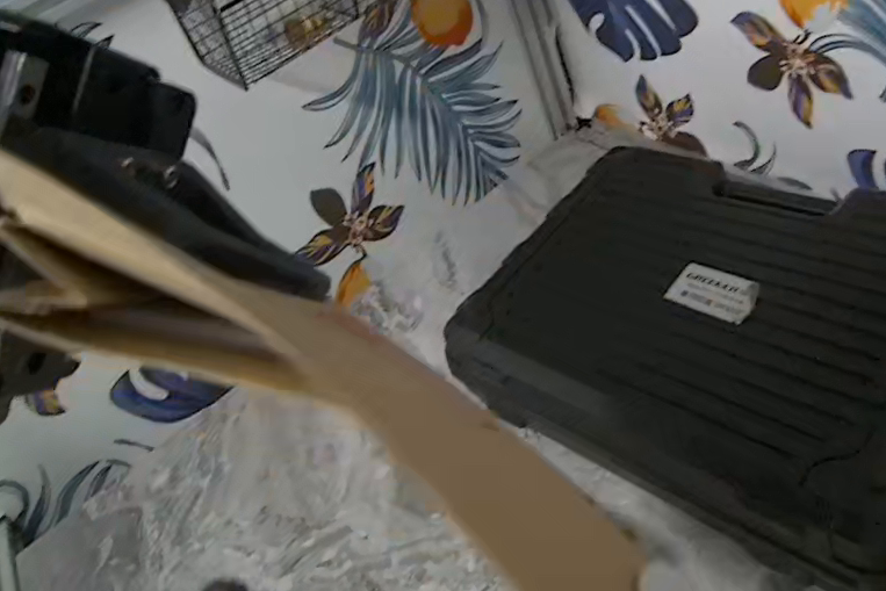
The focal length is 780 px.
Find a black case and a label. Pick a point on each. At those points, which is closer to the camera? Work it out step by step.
Black case: at (747, 367), depth ≈ 52.1 cm
Label: at (715, 288), depth ≈ 58.5 cm
Compare the depths: 52.1 < 58.5
Closer to the camera: black case
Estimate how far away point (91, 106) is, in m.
0.225
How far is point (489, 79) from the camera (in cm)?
96.3
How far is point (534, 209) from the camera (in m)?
0.875
